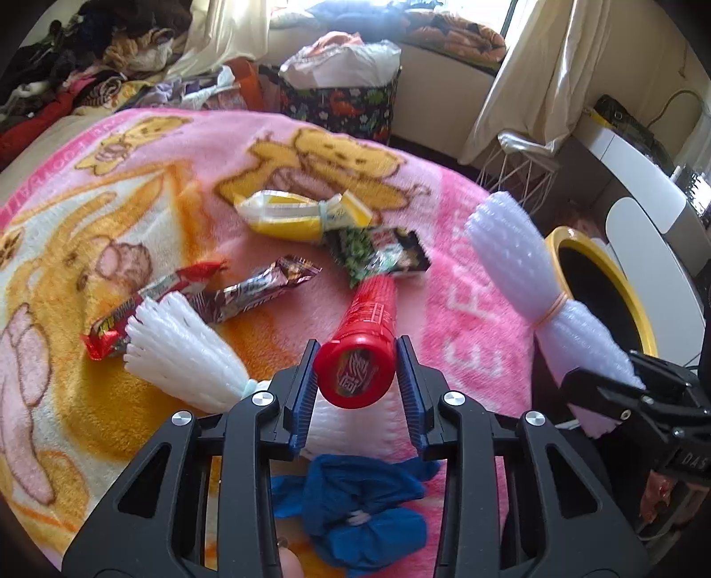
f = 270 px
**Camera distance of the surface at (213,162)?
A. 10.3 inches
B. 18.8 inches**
A. 10.3 inches

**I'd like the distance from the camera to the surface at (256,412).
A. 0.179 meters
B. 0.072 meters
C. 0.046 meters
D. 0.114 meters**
B. 0.072 meters

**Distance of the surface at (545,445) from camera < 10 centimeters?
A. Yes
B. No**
A. Yes

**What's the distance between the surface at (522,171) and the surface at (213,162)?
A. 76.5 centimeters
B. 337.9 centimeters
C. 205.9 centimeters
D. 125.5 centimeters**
D. 125.5 centimeters

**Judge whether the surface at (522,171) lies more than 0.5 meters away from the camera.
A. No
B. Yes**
B. Yes

